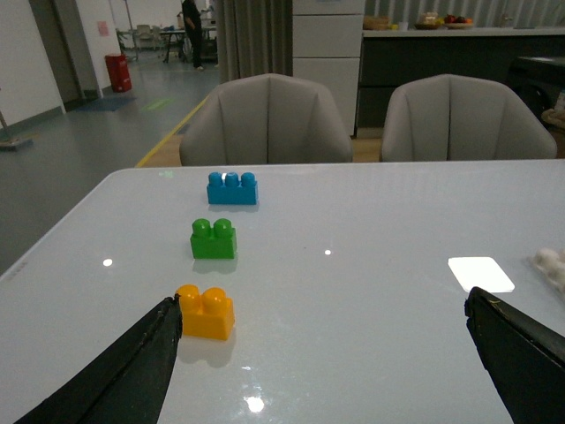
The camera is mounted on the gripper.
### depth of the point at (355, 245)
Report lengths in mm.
The depth is 578 millimetres.

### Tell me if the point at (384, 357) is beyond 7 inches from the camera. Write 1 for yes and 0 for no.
1

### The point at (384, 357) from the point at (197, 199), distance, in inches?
They're about 19.1 inches apart.

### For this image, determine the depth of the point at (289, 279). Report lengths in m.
0.507 metres or so.

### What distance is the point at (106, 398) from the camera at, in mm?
The depth is 66 millimetres.

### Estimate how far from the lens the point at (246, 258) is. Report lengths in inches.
Close to 21.8 inches.

